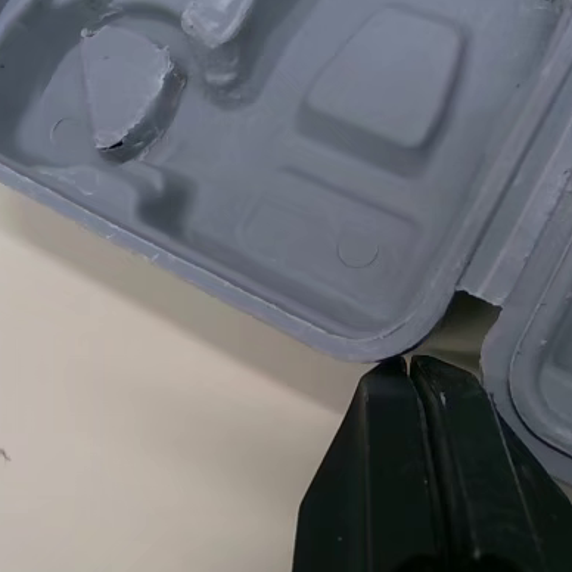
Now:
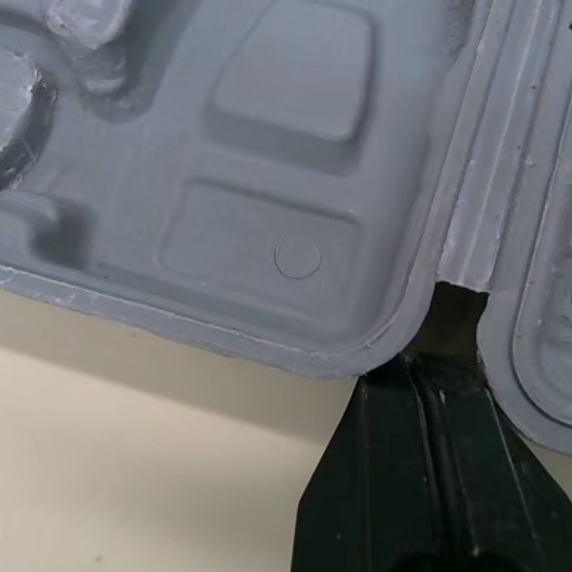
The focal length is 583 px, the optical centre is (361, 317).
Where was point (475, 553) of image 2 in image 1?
on the gripper
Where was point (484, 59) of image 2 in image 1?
moved
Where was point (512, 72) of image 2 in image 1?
moved
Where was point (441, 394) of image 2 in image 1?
on the gripper
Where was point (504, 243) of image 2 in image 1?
moved
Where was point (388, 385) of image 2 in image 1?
on the gripper
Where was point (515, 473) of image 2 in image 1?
on the gripper
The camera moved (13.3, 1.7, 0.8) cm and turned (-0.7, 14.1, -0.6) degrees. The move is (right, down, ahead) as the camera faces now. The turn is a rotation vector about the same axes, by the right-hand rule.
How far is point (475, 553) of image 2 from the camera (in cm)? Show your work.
In image 1: it moves with the camera, so can't triangulate
Estimated depth ≈ 5.6 cm
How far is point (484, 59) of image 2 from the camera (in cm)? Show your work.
In image 1: it moved, so can't triangulate
Estimated depth ≈ 9.0 cm
